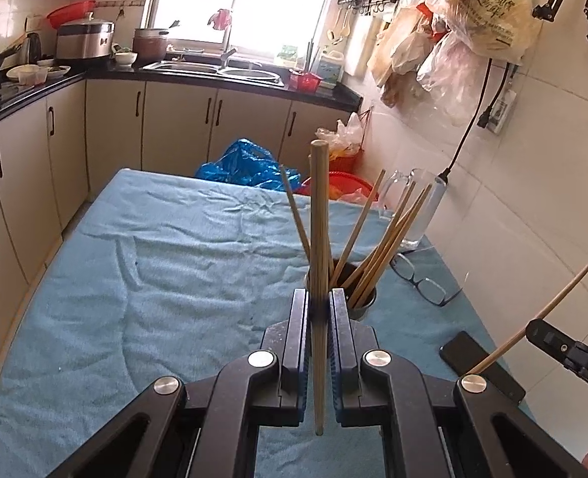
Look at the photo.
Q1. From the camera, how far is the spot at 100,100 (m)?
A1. 1.213 m

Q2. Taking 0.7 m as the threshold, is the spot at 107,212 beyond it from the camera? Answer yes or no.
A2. No

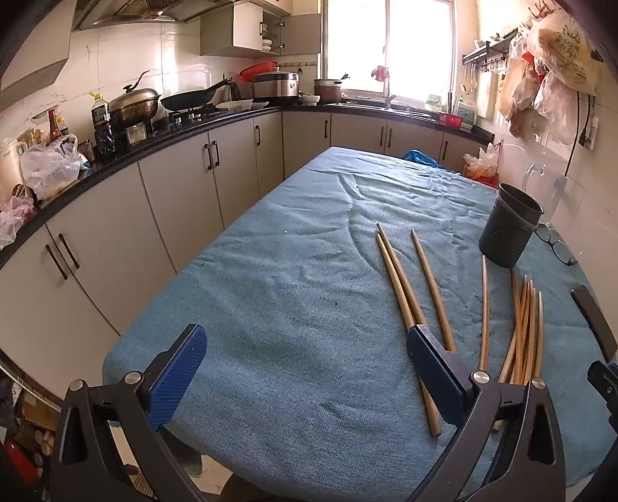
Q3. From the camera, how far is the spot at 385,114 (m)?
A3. 1.222 m

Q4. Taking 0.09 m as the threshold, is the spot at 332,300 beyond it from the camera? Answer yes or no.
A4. Yes

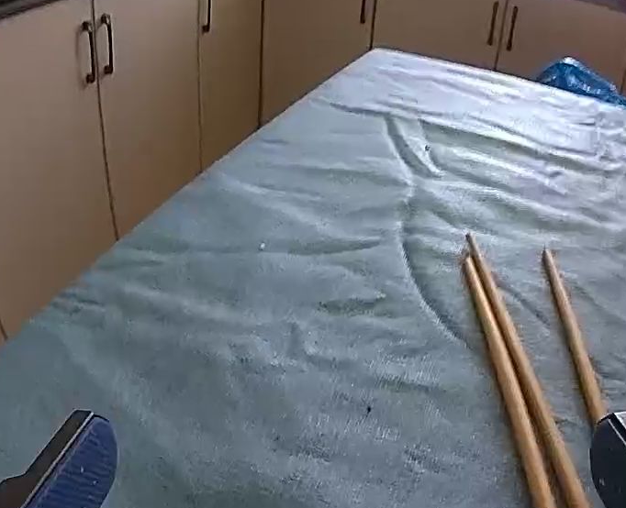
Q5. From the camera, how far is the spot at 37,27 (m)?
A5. 0.847 m

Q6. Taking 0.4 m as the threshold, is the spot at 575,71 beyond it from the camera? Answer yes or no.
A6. Yes

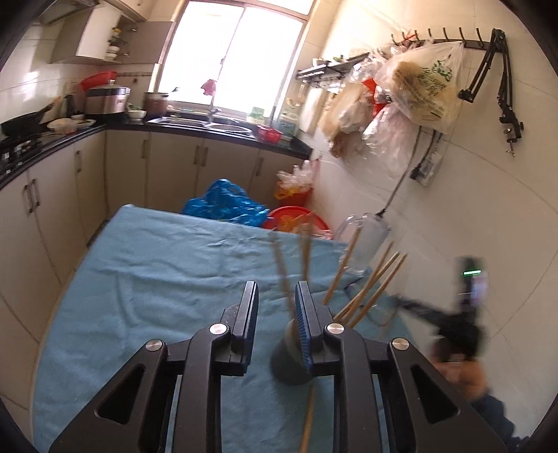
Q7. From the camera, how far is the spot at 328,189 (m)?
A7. 1.122 m

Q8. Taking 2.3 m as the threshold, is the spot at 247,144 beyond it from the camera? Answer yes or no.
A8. No

